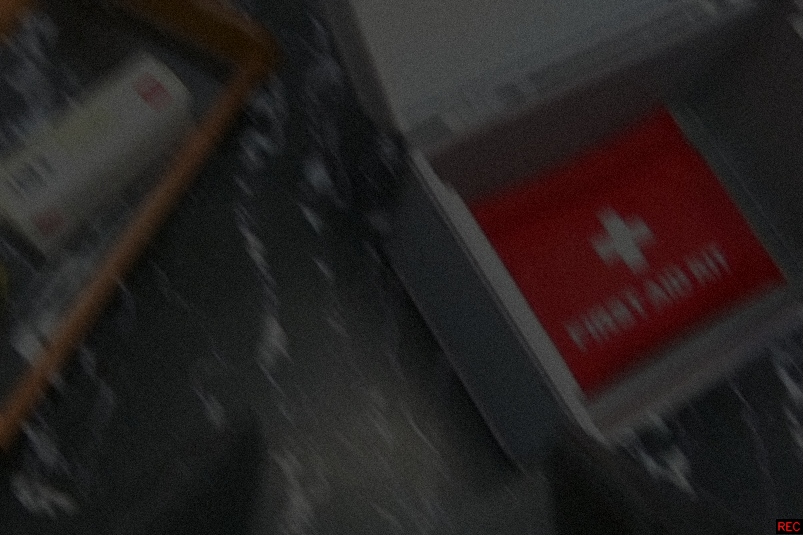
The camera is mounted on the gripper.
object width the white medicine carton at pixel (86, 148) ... 5.1 cm
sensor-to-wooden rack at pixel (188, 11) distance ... 42.3 cm
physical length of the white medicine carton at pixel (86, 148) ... 11.5 cm
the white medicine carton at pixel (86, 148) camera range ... 36.2 cm
